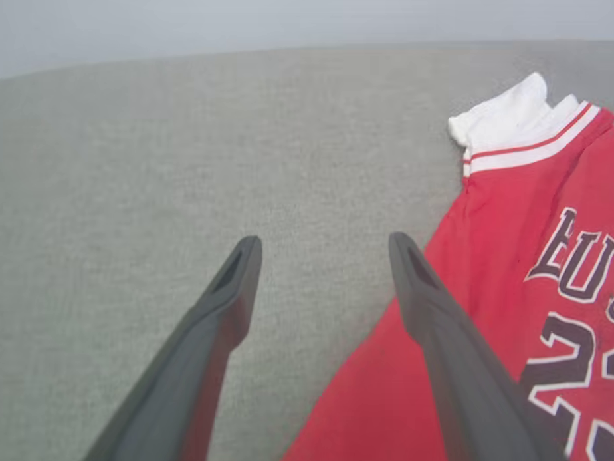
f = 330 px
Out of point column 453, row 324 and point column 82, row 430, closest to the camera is point column 453, row 324.
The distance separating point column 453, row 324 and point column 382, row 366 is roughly twelve centimetres.
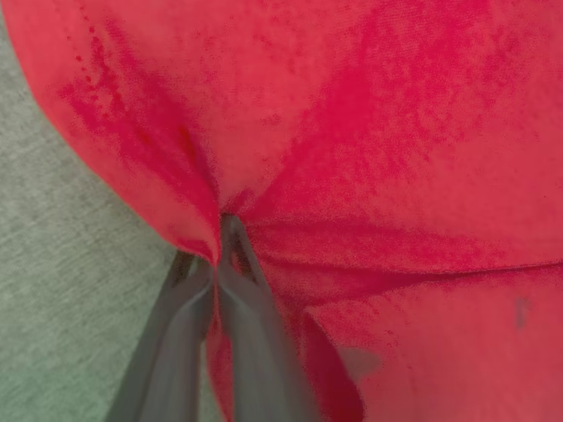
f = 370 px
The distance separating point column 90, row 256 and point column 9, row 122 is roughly four centimetres.
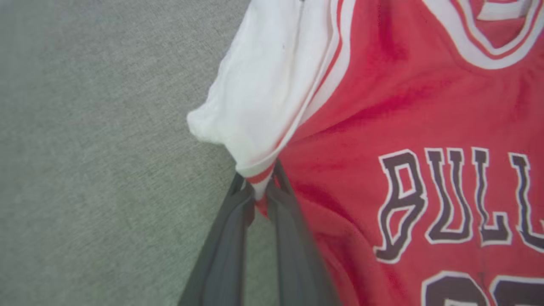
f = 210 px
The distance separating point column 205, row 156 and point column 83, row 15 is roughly fifteen centimetres.
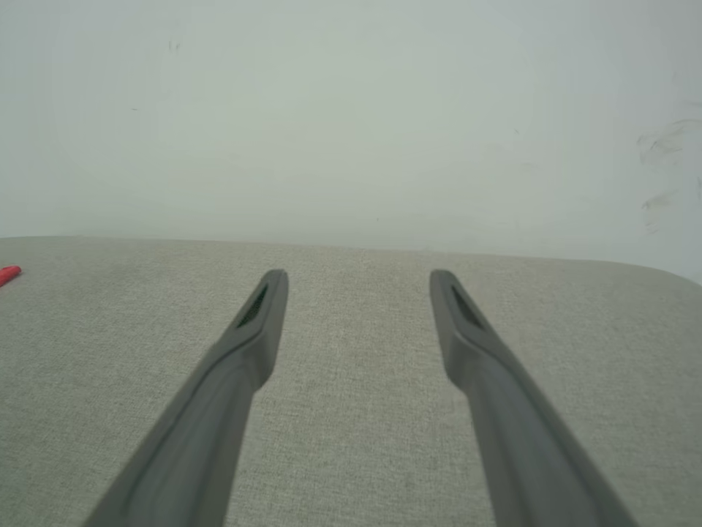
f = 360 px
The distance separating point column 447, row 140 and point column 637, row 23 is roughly twenty-seven centimetres.
